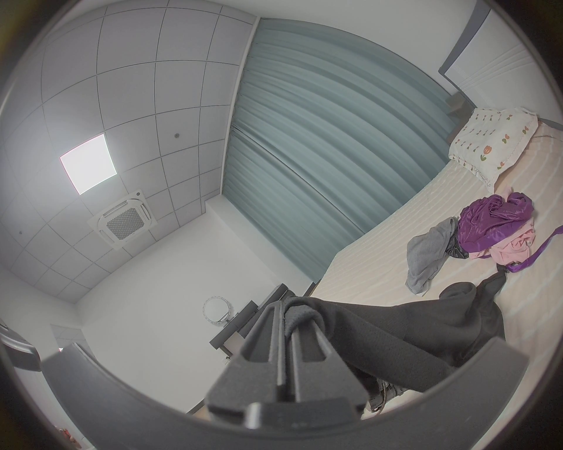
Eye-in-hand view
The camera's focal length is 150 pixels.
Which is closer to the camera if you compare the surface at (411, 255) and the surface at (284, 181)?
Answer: the surface at (411, 255)
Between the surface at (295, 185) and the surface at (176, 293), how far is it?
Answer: 2.84 m
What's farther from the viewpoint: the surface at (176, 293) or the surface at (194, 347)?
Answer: the surface at (176, 293)
